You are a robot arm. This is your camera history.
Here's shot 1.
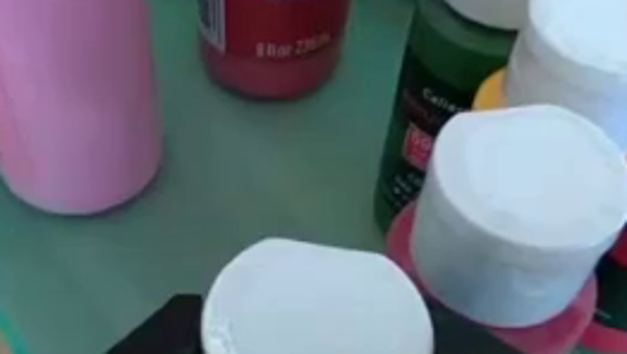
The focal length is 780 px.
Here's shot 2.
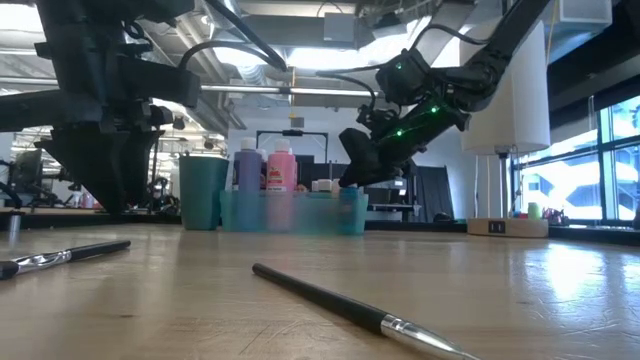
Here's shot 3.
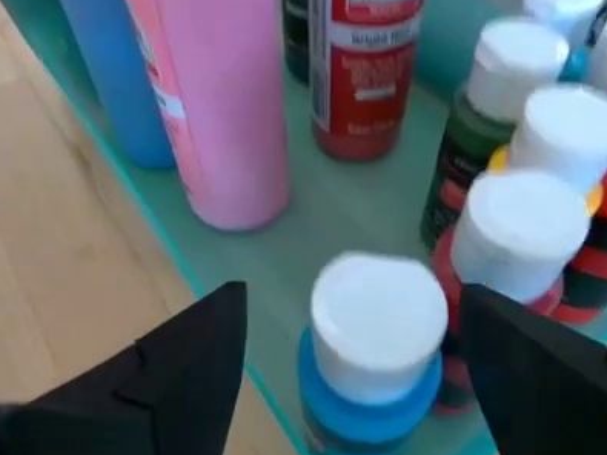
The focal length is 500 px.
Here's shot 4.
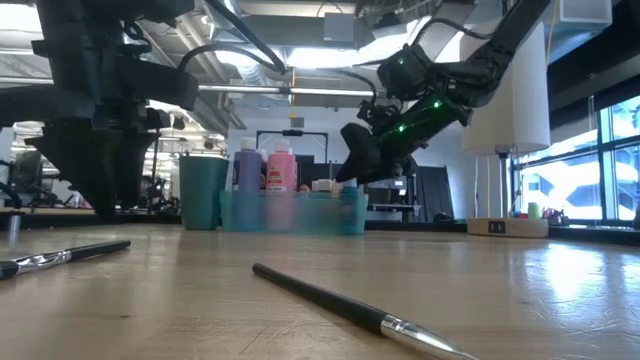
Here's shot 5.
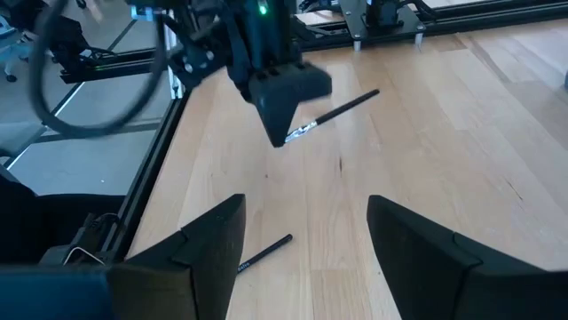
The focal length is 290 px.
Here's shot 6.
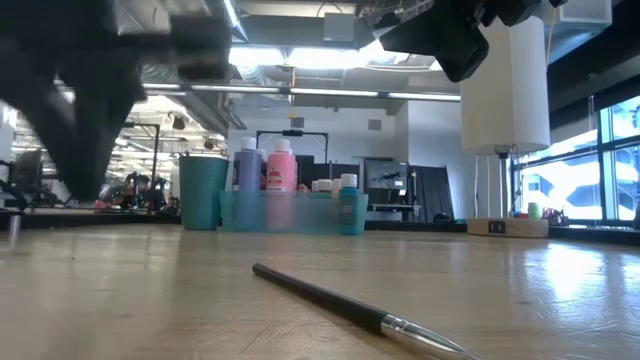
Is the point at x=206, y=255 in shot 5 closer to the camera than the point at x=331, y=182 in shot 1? Yes
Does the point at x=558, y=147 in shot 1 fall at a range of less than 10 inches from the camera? Yes
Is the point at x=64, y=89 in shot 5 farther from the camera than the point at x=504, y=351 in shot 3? Yes
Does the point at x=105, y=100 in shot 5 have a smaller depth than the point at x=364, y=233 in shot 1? No
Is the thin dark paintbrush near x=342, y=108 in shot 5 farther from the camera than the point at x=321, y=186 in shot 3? Yes
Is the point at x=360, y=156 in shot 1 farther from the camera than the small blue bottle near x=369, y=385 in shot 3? Yes
